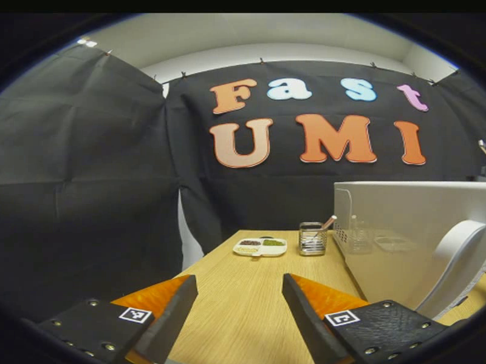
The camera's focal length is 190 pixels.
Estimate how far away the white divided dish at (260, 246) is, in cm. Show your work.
Real size ≈ 17.0 cm
Edge pixels: (233, 247), (287, 247)
Size in pixels = 287 − 233 = 54 px
Depth = focal length × real size ÷ size in pixels = 190 × 17.0 ÷ 54 = 59.8 cm
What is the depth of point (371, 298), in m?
0.22
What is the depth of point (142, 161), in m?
0.89
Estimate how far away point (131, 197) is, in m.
0.80
